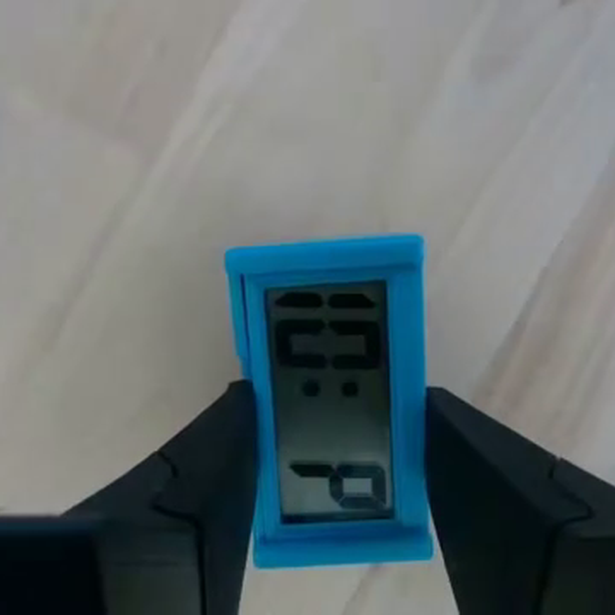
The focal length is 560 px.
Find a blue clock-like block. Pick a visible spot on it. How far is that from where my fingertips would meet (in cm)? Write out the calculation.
Where the fingertips would meet: at (336, 409), depth ~ 11.0 cm
Blue clock-like block: at (361, 258), depth ~ 9.7 cm
Forward = object depth - fingertip depth = 9.7 - 11.0 = -1.3 cm
Right of the fingertips ~ 0.3 cm
Down from the fingertips ~ -2.9 cm
Total distance = sqrt(forward**2 + right**2 + down**2) = sqrt((-1.3)**2 + 0.3**2 + (-2.9)**2) = 3.2 cm
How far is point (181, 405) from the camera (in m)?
0.13
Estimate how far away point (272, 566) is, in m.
0.10
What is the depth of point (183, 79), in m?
0.12
